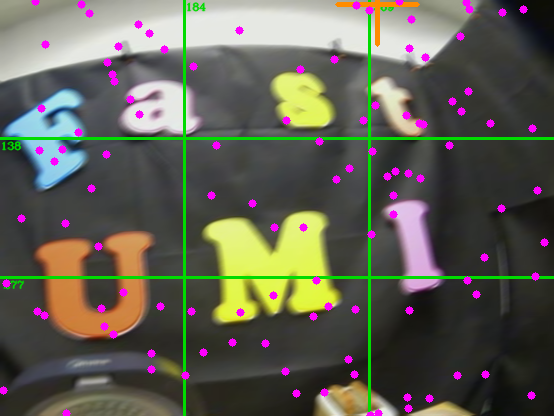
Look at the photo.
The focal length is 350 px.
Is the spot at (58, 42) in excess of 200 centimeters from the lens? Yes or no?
no

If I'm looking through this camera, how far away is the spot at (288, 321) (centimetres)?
82.5 centimeters

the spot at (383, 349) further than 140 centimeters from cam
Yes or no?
no

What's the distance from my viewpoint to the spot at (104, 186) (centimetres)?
82.5 centimeters

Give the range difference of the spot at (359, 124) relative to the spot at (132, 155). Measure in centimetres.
19.0 centimeters

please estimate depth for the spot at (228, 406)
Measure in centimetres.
71.2 centimeters

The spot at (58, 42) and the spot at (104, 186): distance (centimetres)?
88.4 centimeters

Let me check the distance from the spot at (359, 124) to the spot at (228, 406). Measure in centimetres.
99.5 centimeters

